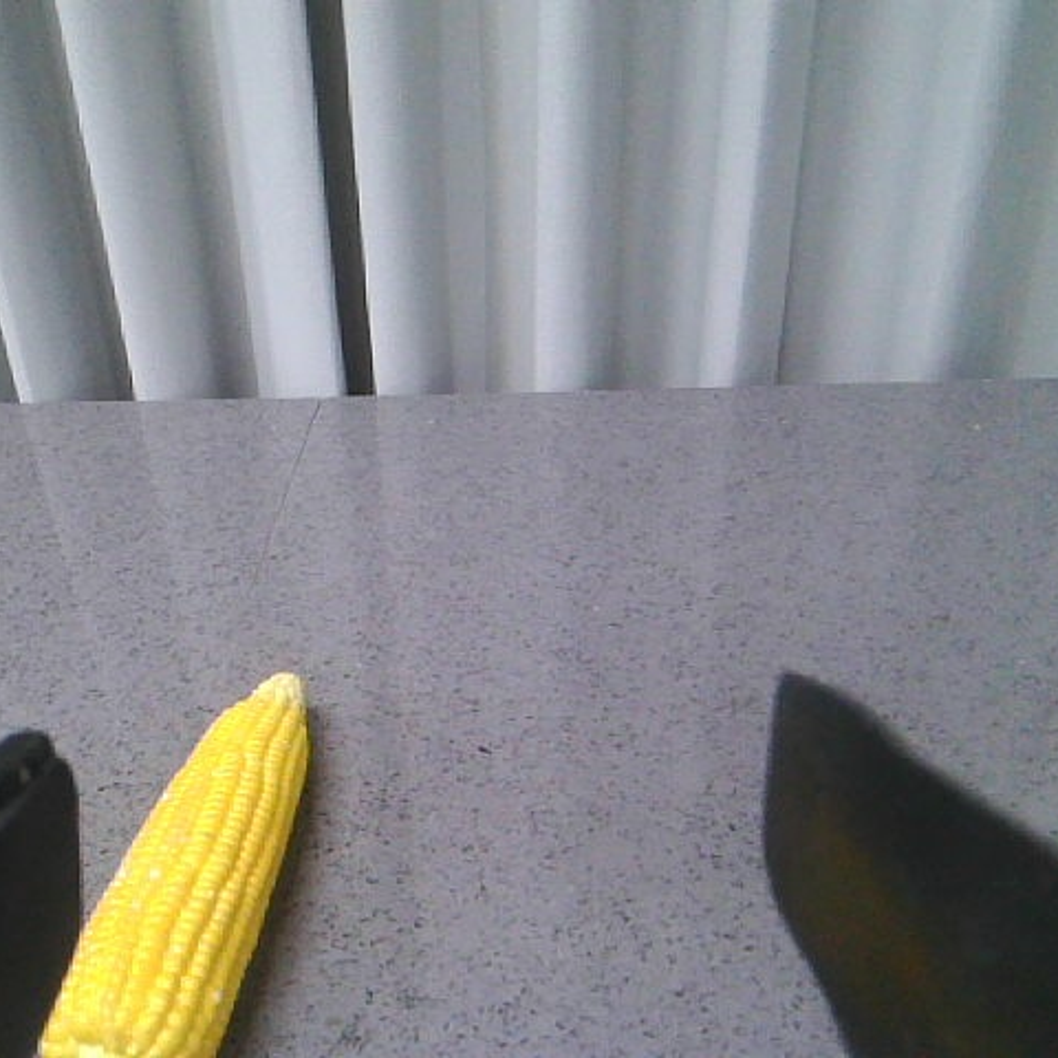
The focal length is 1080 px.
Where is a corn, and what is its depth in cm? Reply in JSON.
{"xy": [166, 942], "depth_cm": 32.0}
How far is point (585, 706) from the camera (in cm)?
47.0
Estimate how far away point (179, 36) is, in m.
0.70
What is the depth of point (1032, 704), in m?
0.46
